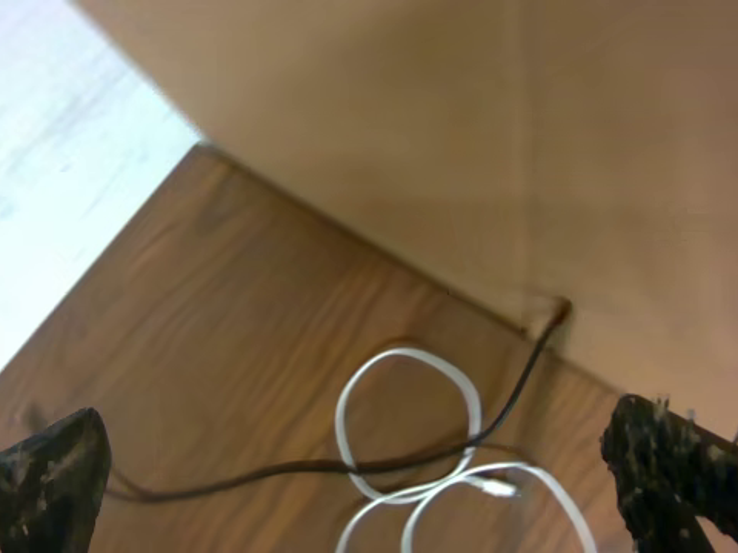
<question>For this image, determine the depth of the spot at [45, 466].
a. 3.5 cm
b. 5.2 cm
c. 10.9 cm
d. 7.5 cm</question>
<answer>d</answer>
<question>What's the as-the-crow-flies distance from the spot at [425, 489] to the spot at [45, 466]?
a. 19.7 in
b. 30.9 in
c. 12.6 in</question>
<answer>c</answer>
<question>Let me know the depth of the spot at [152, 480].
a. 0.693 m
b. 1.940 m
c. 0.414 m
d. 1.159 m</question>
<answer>c</answer>
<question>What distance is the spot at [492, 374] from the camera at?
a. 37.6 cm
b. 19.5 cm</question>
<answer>a</answer>
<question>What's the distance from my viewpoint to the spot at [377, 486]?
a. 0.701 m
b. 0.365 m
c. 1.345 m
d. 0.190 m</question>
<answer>b</answer>
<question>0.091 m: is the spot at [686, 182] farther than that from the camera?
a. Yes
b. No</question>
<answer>a</answer>
